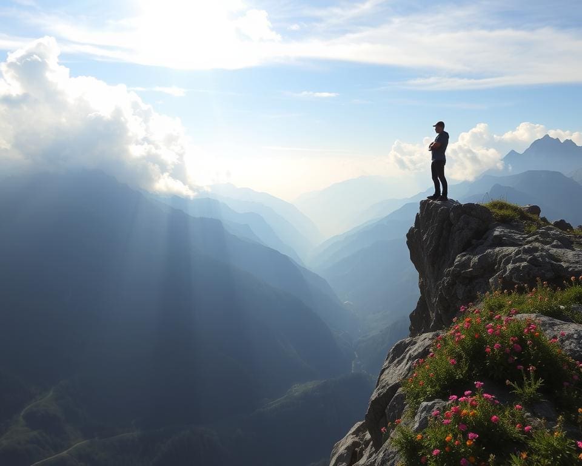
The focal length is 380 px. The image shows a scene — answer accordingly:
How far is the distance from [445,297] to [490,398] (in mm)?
12262

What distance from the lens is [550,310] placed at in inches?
415

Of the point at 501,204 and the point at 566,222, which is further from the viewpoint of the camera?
the point at 566,222

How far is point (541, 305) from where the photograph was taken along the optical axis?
34.8 feet

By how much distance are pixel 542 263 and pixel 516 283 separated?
1295mm

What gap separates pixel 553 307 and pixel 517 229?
33.5 ft

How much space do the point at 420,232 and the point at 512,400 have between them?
18.2m

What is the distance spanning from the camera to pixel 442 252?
846 inches

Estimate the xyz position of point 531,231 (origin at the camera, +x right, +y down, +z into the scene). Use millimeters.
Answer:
(11922, -75, 18656)

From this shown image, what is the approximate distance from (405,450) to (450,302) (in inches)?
491

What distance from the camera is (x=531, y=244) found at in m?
16.4

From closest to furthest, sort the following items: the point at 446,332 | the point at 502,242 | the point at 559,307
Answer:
the point at 559,307, the point at 446,332, the point at 502,242

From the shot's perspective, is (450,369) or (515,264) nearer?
(450,369)

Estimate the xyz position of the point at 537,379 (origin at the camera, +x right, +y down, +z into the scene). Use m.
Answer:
(5.22, 3.10, 7.97)

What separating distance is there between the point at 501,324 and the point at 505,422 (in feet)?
9.58

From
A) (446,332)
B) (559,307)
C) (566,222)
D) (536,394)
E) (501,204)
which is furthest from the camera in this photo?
(566,222)

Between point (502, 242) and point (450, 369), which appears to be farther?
point (502, 242)

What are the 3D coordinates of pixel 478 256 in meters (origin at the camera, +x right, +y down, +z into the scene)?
(8.61, 1.10, 17.31)

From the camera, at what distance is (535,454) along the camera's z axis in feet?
19.5

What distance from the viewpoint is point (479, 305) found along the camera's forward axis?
42.6ft

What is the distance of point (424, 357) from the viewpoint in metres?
13.7

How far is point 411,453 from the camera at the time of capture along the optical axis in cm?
738

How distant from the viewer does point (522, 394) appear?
7719 millimetres
